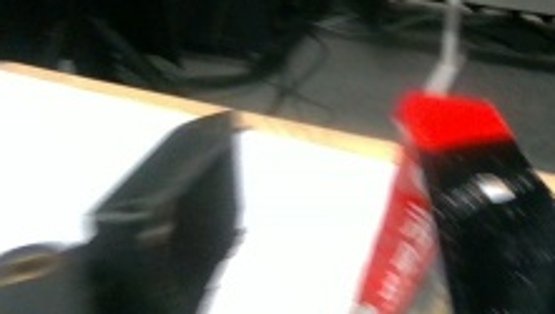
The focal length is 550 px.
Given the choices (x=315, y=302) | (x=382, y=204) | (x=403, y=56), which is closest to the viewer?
(x=315, y=302)

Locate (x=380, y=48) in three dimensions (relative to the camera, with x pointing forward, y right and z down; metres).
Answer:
(1.998, 0.387, -0.405)

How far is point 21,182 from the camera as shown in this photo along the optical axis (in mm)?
500

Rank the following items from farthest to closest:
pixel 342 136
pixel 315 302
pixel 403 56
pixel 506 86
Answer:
1. pixel 403 56
2. pixel 506 86
3. pixel 342 136
4. pixel 315 302

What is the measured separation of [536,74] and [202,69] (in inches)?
44.87

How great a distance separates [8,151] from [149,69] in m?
1.199

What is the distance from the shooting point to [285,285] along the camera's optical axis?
0.382 m

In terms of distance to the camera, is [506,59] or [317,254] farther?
[506,59]

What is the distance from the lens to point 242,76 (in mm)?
1864

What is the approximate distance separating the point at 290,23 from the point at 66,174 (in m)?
1.569

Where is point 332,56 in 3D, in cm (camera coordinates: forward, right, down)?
(198.1, 20.6, -36.8)

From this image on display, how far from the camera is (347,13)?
2.251 m

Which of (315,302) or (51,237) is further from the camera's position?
(51,237)

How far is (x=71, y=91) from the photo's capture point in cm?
61.5

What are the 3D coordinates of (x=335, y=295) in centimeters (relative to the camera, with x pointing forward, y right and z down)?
(37.0, 4.0, 9.2)

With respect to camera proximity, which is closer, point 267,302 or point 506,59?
point 267,302

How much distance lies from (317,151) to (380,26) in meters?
1.685

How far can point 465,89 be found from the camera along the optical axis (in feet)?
5.694

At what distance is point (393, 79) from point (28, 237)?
1527mm

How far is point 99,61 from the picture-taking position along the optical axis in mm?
1720

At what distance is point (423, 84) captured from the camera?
178.8 centimetres

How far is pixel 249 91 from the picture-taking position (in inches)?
72.30

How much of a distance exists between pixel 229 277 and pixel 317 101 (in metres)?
1.403
